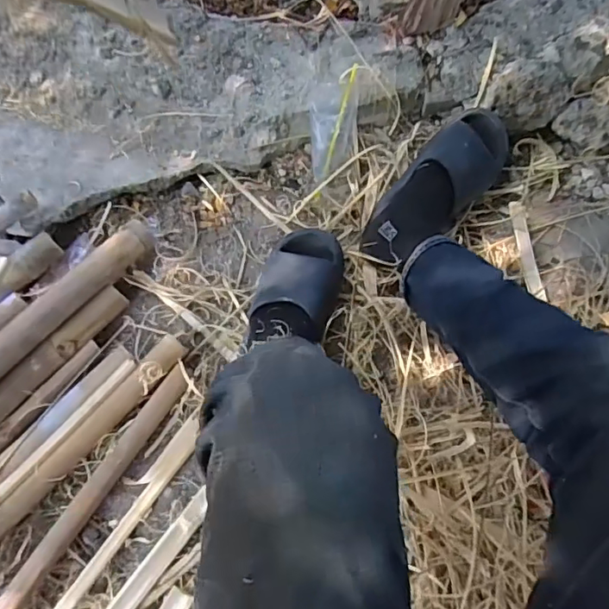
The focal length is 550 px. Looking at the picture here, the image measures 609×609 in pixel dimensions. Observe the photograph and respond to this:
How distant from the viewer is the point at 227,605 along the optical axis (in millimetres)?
279

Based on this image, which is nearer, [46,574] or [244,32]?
[46,574]

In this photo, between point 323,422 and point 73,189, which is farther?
point 73,189

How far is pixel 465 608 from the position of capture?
681 mm

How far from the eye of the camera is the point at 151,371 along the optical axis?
78.8cm

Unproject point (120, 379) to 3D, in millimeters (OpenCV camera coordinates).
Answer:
(-271, 110, 806)

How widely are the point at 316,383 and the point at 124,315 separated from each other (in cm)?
64.7

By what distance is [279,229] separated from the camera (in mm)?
915

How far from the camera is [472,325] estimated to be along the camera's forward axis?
0.628 meters

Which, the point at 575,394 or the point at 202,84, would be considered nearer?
the point at 575,394

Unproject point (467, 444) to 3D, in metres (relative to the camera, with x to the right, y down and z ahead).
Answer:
(0.222, 0.190, 0.744)

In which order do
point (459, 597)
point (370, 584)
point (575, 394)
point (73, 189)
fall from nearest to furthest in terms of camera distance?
point (370, 584) < point (575, 394) < point (459, 597) < point (73, 189)

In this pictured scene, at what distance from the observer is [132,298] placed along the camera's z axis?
35.26 inches

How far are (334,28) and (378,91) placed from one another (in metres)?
0.154

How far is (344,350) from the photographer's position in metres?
0.790

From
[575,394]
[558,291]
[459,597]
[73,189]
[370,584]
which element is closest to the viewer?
[370,584]

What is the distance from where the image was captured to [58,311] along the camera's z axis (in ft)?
2.734

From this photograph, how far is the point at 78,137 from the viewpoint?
0.996 m

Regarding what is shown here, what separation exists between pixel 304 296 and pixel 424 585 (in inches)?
16.19

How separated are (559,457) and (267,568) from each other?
327 millimetres

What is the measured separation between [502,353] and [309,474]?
0.384 metres

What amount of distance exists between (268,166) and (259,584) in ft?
2.604

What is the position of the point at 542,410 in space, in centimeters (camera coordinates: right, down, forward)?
(22.8, 10.1, 52.5)
